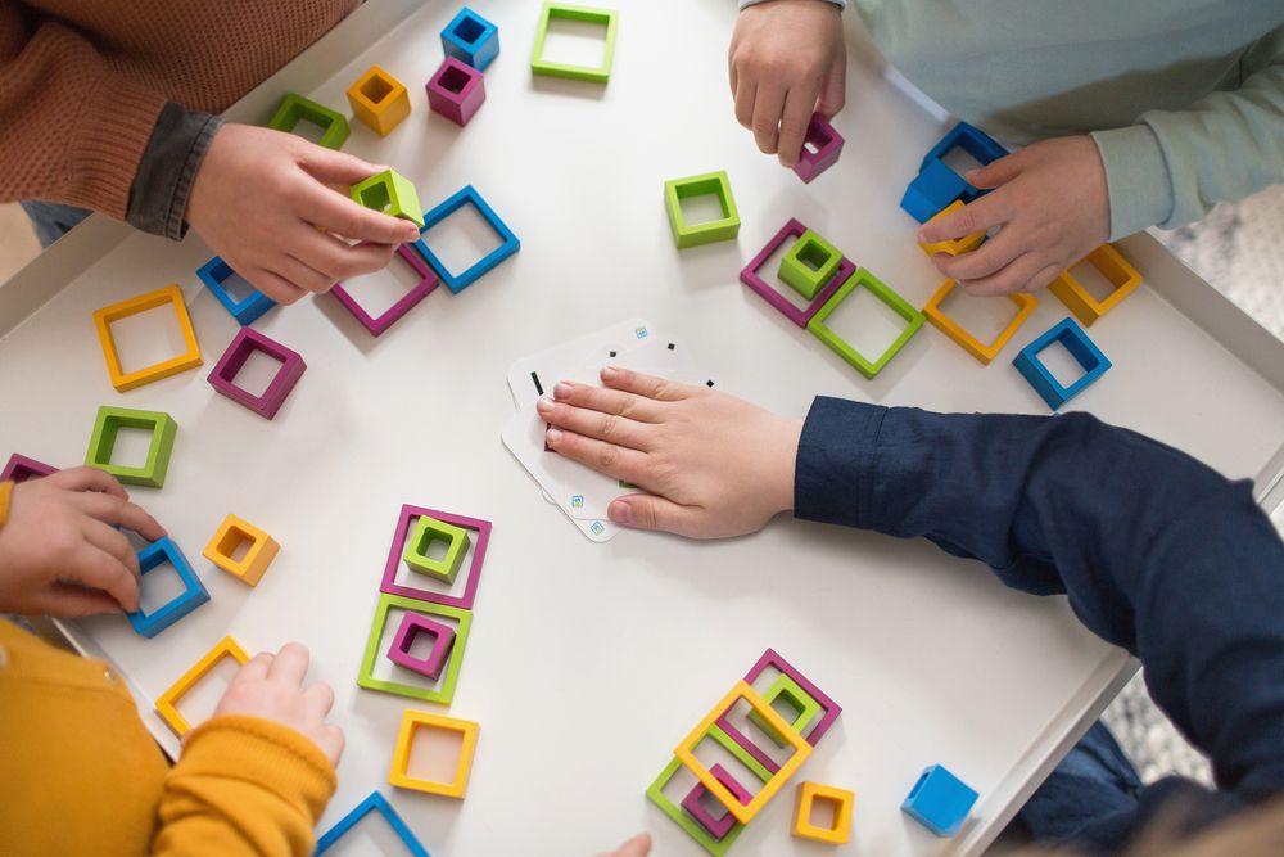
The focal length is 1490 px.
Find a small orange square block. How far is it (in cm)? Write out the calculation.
Pixel: (774, 726)
Edges: (732, 815), (756, 691)
Apparent size = sqrt((756 - 732)^2 + (815 - 691)^2) = 126 px
Physical size ≈ 6.0 cm
Distance = focal length * physical size / apparent size = 1490 * 6.0 / 126 = 71.0 cm
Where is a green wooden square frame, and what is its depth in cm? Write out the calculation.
Pixel: (451, 664)
Edges: (357, 680), (471, 621)
Apparent size = sqrt((471 - 357)^2 + (680 - 621)^2) = 128 px
Physical size ≈ 6.2 cm
Distance = focal length * physical size / apparent size = 1490 * 6.2 / 128 = 72.2 cm
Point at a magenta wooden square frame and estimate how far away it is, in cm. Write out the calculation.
Pixel: (801, 682)
Edges: (736, 742), (814, 685)
Apparent size = sqrt((814 - 736)^2 + (742 - 685)^2) = 97 px
Physical size ≈ 4.7 cm
Distance = focal length * physical size / apparent size = 1490 * 4.7 / 97 = 72.2 cm
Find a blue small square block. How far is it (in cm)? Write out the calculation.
Pixel: (485, 260)
Edges: (461, 291), (471, 185)
Apparent size = sqrt((471 - 461)^2 + (291 - 185)^2) = 106 px
Physical size ≈ 5.7 cm
Distance = focal length * physical size / apparent size = 1490 * 5.7 / 106 = 80.1 cm
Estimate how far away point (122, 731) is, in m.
0.694
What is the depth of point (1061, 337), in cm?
79.8
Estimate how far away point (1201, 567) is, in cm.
67.5
